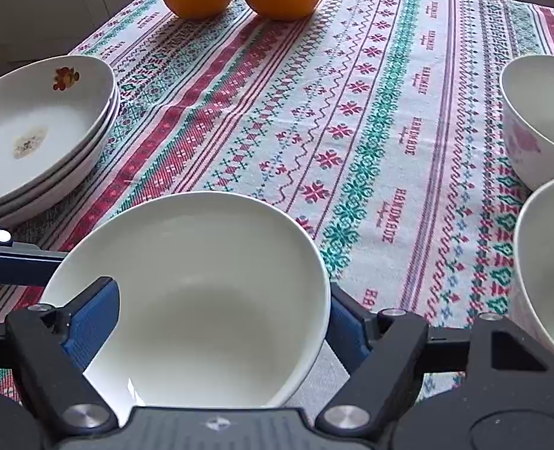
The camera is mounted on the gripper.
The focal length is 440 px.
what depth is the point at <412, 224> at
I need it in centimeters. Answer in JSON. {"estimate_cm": 23.8}
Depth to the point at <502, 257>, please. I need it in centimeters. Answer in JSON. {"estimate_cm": 21.5}
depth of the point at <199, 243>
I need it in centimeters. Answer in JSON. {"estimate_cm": 17.1}
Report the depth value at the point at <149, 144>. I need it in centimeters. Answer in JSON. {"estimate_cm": 30.5}
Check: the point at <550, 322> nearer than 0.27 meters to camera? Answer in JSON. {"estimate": true}
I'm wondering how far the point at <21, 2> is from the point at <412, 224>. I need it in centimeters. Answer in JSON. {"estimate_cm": 164.3}
